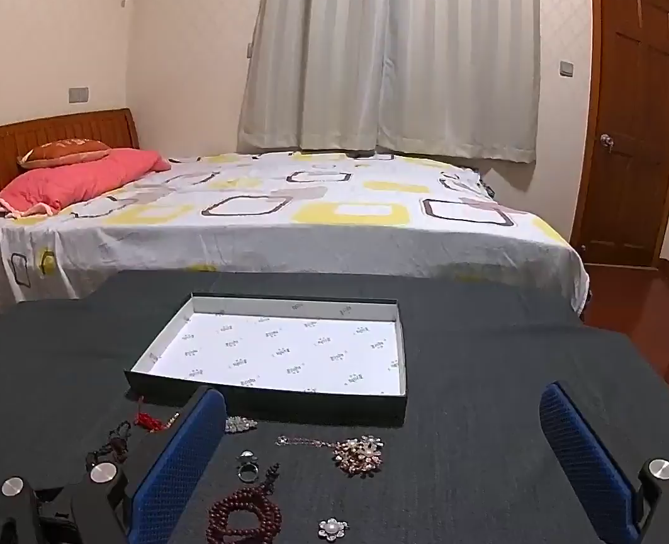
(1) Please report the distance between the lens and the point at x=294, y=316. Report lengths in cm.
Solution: 57.4
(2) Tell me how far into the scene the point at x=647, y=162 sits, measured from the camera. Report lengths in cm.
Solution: 181.2
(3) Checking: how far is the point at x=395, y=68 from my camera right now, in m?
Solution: 1.844
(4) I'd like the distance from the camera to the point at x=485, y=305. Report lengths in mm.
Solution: 627
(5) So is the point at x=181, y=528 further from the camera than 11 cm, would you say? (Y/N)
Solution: Y.
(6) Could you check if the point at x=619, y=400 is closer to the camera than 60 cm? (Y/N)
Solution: Y.
